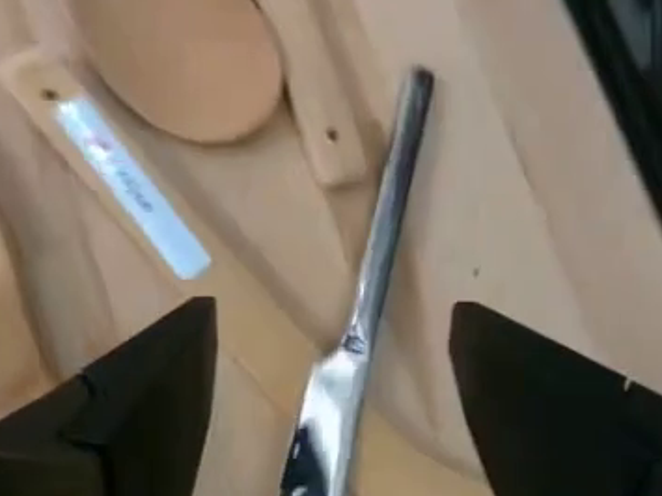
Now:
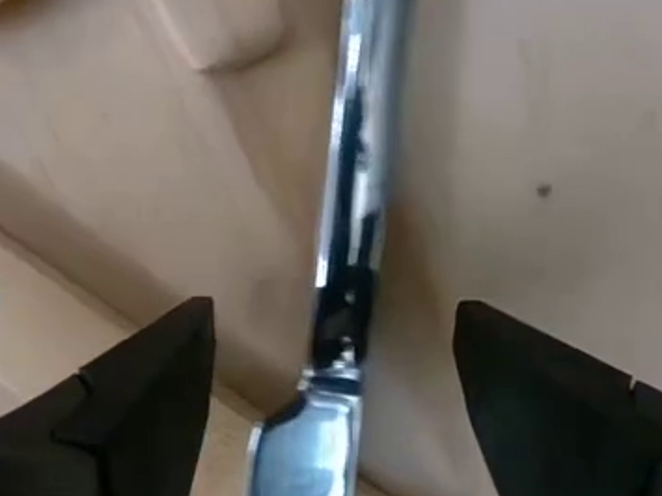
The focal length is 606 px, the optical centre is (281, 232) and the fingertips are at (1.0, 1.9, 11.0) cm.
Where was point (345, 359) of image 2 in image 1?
[361, 334]
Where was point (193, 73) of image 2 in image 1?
[320, 188]
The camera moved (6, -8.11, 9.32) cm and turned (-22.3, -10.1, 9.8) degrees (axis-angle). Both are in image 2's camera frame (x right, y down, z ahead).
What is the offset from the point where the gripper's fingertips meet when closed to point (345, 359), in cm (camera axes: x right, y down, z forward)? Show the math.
In image 1: (361, 334)
Lens distortion: small
Corrected for the turn = (361, 334) rotated by (22.3, 10.1, -9.8) degrees = (473, 69)
Shift in y = 69 − 359 = -290 px
Pixels from centre = 69 − 232 = -163 px
Depth = (focal length × move down − pixels from centre × move ahead) ÷ shift = (606 × (-8.11) − (-163) × 9.32) ÷ (-290) = (-4914.66 − (-1519.16)) ÷ (-290) = -3395.5 ÷ (-290) = 11.7 cm
Right of the camera = (x − centre x) × depth ÷ focal length = (345 − 281) × 11.7 ÷ 606 = 1.2 cm
Down from the camera = (y − centre y) × depth ÷ focal length = (359 − 232) × 11.7 ÷ 606 = 2.5 cm
Offset = (right, down, depth) − fingertips = (1.2, 2.5, 11.7) − (1.0, 1.9, 11.0) = (0.2, 0.6, 0.7) cm
Between the fingers? maybe
